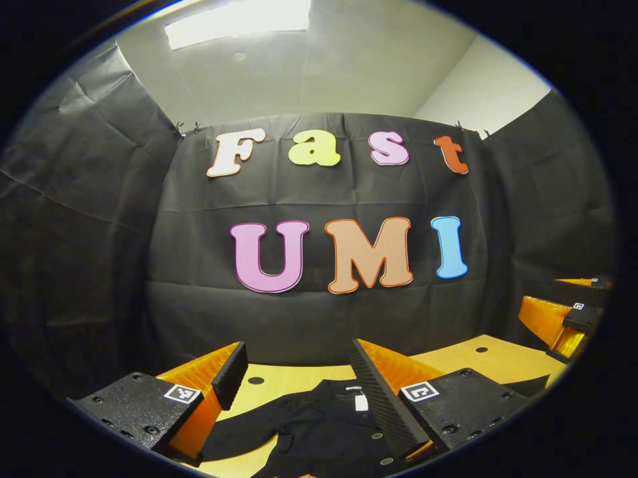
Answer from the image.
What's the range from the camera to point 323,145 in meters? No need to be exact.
0.86
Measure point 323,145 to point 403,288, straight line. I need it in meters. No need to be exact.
0.75
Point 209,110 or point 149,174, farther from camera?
point 209,110
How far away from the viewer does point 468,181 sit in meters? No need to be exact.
0.82
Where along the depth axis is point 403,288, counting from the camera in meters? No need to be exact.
0.70
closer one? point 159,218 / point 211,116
point 159,218
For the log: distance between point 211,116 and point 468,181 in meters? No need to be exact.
2.60
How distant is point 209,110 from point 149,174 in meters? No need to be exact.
1.79
